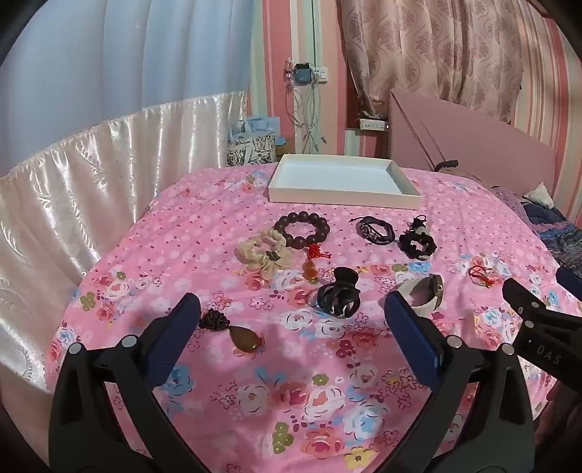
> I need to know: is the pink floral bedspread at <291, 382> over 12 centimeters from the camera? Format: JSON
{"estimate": true}
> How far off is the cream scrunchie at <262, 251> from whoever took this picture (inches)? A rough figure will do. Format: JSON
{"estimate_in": 13}
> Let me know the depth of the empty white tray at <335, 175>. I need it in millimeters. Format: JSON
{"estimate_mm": 588}
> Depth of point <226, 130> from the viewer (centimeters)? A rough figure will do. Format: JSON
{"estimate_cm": 71}
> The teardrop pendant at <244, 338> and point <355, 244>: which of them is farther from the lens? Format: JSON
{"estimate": "point <355, 244>"}
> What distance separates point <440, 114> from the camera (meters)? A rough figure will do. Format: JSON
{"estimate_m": 0.97}
